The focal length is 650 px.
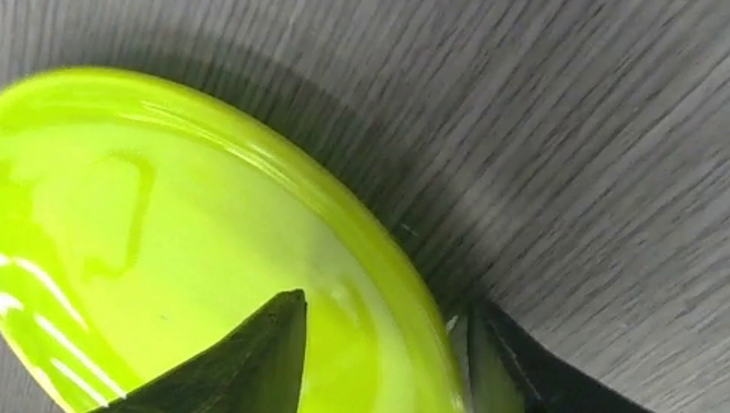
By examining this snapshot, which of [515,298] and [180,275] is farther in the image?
[180,275]

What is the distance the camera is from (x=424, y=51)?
12.4 centimetres

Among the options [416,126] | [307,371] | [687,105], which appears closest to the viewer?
[687,105]

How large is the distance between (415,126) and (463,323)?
50mm

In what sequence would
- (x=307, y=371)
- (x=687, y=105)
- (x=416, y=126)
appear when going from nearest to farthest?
(x=687, y=105) → (x=416, y=126) → (x=307, y=371)

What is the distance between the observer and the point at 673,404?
14.0 cm

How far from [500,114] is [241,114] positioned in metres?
0.053

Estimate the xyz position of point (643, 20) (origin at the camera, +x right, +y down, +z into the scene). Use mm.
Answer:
(46, -31, 106)

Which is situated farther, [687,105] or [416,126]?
[416,126]

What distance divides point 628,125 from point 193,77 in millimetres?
94

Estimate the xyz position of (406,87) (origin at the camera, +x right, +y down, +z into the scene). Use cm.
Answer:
(0.8, -2.3, 12.9)

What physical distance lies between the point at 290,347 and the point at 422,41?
0.066m

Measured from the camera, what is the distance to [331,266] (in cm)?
14.7

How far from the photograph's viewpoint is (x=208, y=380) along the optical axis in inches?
3.69

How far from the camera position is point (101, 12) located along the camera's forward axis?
15.1 centimetres

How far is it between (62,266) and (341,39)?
0.112 meters

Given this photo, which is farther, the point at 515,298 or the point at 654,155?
the point at 515,298

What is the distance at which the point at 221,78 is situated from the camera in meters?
0.146

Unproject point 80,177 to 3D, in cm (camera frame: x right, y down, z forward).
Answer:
(-7.0, -0.7, 16.3)

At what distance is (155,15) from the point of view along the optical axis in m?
0.145

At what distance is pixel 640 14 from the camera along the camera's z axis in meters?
0.105

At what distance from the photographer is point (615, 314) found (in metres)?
0.135

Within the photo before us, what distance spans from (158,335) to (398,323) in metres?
0.084
